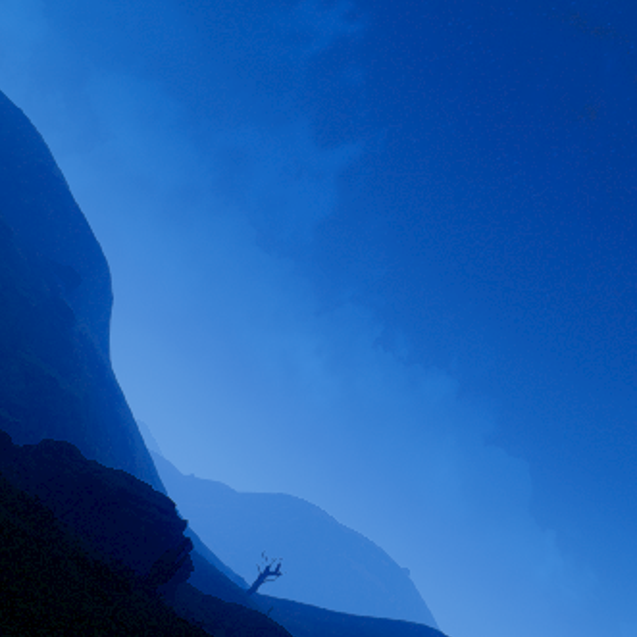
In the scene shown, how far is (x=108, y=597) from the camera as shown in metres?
15.5

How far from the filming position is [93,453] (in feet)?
275

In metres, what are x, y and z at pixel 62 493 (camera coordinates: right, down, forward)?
(-15.89, 11.08, 42.91)

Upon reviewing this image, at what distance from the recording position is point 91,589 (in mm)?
14817

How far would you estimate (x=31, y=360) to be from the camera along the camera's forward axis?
81.3 metres

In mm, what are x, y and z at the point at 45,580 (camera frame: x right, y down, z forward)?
(-4685, 4589, 11962)

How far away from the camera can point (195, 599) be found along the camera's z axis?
5305 cm

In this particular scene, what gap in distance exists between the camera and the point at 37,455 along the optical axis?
47.5 m

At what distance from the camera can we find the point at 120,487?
45.4m

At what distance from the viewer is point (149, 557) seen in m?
45.4

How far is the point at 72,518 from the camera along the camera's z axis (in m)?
41.2

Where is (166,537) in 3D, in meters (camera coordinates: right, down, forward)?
(-10.33, 15.48, 46.67)
